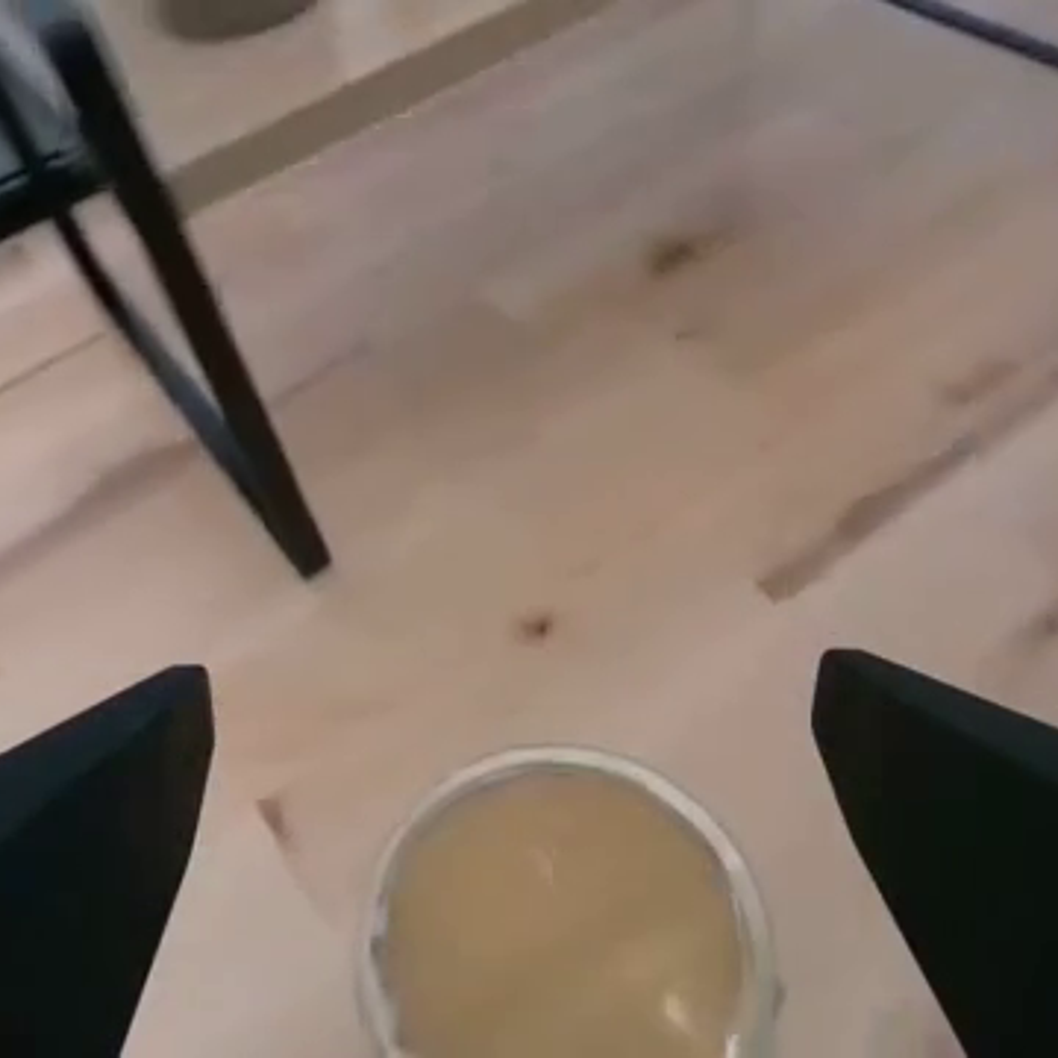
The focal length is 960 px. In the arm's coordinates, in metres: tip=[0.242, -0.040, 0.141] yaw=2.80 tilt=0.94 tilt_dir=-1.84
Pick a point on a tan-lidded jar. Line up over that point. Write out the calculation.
Tan-lidded jar: at (565, 941)
Spot straight below the gripper: (515, 820)
Offset right in the image ≈ 0.006 m
Offset up in the image ≈ -0.017 m
Image right, in the arm's axes = (cos(yaw), sin(yaw)) = (cos(2.80), sin(2.80)) = (-0.942, 0.335)
Image up, in the arm's axes = (-sin(yaw), cos(yaw)) = (-0.335, -0.942)
Move = offset right × image right + offset up × image up = 0.006 × (-0.942, 0.335) + (-0.017) × (-0.335, -0.942) = (0.000, 0.018) m
Goal = tip + move = (0.242, -0.040) + (0.000, 0.018) = (0.242, -0.022) m
Distance to move = √(0.000² + 0.018²) = 0.018 m
Lined up already (within 0.02 m)? 0.018 < 0.02, so yes
